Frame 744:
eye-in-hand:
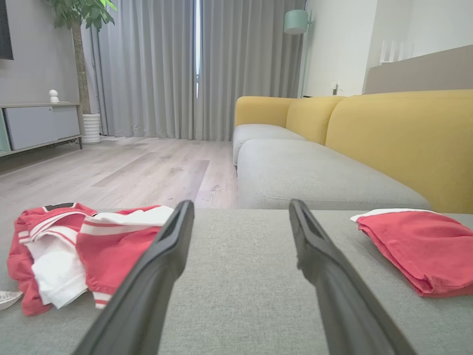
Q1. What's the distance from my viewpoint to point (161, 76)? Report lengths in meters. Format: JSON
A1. {"result_m": 3.6}

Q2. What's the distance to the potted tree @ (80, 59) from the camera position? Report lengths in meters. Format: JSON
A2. {"result_m": 2.8}

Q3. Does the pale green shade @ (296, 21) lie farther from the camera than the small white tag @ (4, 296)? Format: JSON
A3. {"result": true}

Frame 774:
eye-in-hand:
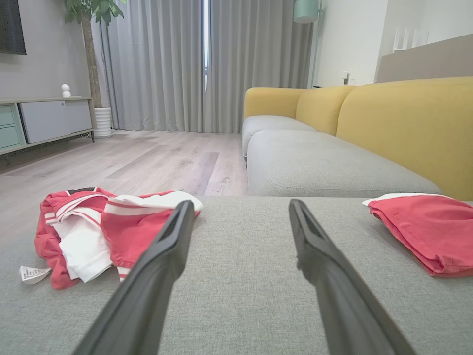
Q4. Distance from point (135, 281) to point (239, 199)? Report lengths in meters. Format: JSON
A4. {"result_m": 0.4}

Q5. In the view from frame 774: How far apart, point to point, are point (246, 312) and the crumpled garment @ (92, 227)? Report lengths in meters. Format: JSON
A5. {"result_m": 0.2}

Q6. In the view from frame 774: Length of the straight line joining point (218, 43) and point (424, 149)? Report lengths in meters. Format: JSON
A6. {"result_m": 3.3}

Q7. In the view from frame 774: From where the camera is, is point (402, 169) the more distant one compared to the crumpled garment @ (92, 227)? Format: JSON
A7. {"result": true}

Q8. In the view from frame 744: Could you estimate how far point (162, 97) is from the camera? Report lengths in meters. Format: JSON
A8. {"result_m": 3.6}

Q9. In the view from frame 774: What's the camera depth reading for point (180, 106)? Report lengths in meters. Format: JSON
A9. {"result_m": 3.7}

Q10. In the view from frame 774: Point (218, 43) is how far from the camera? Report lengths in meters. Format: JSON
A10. {"result_m": 3.5}

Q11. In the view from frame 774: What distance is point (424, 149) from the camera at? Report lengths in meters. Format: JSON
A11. {"result_m": 0.8}

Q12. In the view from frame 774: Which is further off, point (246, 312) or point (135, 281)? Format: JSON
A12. {"result": "point (246, 312)"}

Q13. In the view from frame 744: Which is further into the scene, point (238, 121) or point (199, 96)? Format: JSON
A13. {"result": "point (199, 96)"}

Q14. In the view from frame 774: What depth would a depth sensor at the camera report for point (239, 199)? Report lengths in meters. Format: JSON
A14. {"result_m": 0.5}

